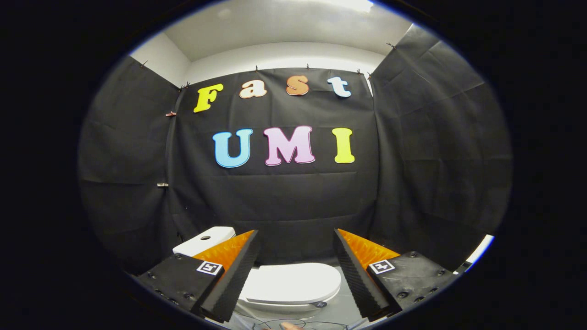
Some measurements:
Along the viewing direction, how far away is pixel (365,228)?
About 108.6 cm
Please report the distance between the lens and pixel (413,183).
About 76.8 cm
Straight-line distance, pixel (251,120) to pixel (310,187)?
About 76.1 cm
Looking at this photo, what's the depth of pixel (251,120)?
About 111.5 cm
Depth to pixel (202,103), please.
About 112.7 cm
